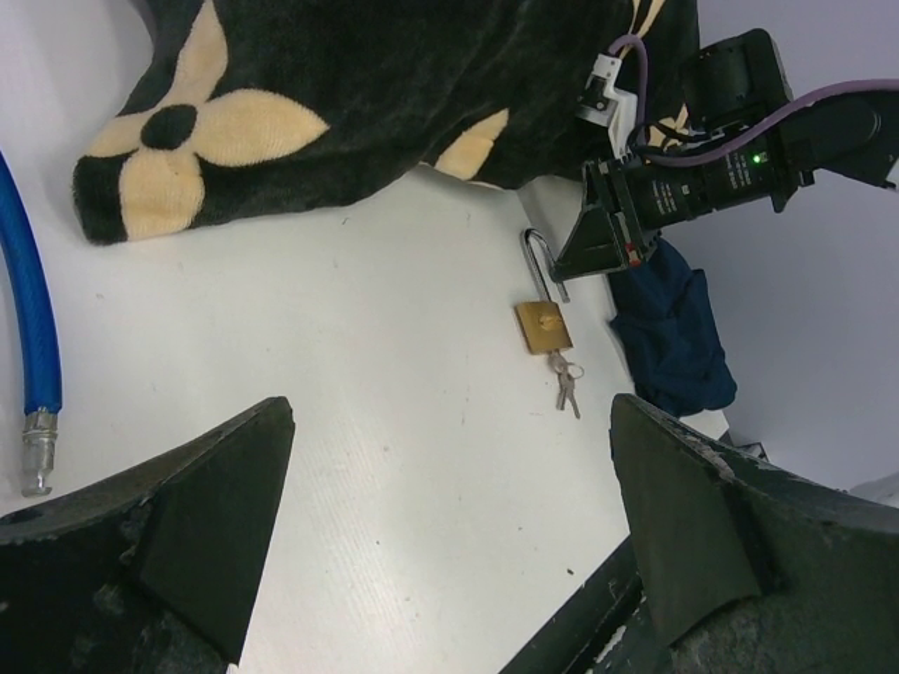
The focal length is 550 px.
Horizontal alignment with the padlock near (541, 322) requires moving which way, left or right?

It's right for the padlock near (541, 322).

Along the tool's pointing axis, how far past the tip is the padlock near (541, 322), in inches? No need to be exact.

9 inches.

